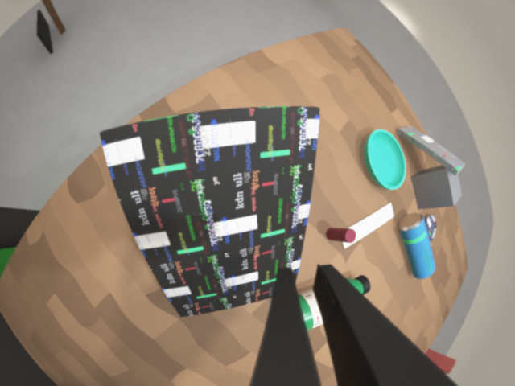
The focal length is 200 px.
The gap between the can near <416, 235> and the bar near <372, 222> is 0.019 metres.
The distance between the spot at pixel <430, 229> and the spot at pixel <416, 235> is 0.152 metres.
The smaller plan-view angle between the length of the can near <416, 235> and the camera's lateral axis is 58°.
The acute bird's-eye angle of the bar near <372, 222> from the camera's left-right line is 20°.
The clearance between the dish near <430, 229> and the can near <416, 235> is 0.038 metres.
